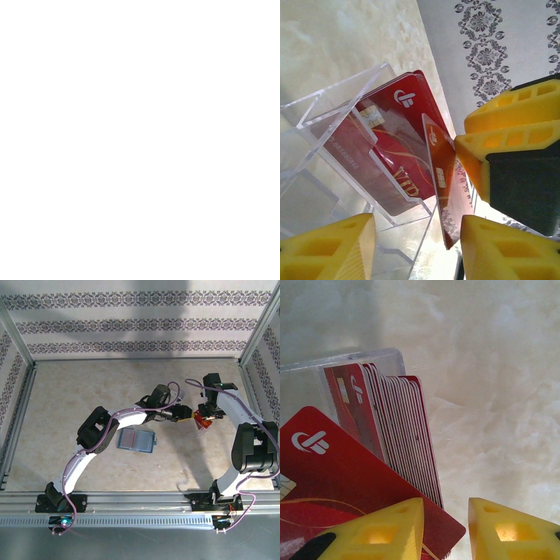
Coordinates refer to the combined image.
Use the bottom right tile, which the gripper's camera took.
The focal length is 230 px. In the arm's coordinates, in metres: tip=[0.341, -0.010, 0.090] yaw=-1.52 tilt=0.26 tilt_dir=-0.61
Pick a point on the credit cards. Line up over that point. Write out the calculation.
Credit cards: at (407, 437)
Spot straight below the gripper: (445, 505)
Gap right in the image ≈ -0.014 m
Gap up in the image ≈ 0.031 m
Image right, in the arm's axes = (cos(yaw), sin(yaw)) = (cos(-1.52), sin(-1.52)) = (0.051, -0.999)
Image up, in the arm's axes = (-sin(yaw), cos(yaw)) = (0.999, 0.051)
Move = gap right * image right + gap up * image up = -0.014 * (0.051, -0.999) + 0.031 * (0.999, 0.051) = (0.030, 0.016) m
New position = tip + move = (0.341, -0.010) + (0.030, 0.016) = (0.371, 0.006) m
Distance to move = sqrt(0.030^2 + 0.016^2) = 0.034 m
Lined up before the move (within 0.02 m)? 0.034 >= 0.02, so no
